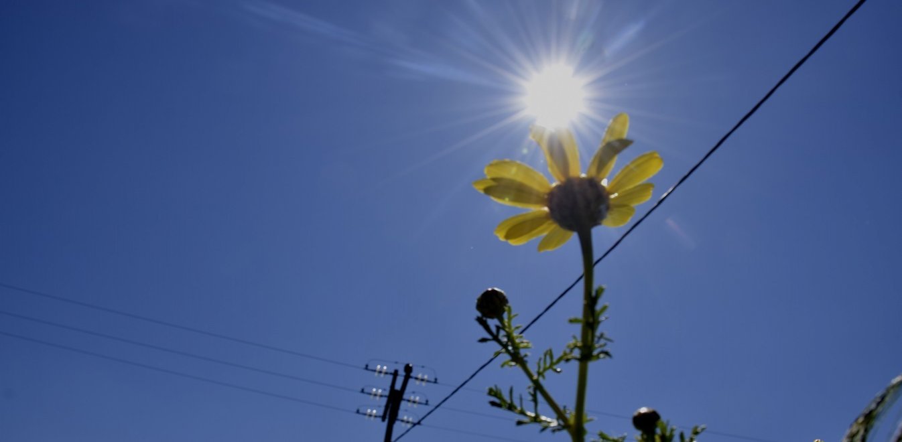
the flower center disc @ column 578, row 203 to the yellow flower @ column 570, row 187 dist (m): 0.005
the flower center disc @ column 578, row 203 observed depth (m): 0.165
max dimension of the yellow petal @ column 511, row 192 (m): 0.017
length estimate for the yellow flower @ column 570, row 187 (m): 0.044
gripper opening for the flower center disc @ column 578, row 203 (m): 0.014
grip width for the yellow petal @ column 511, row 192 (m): 0.006
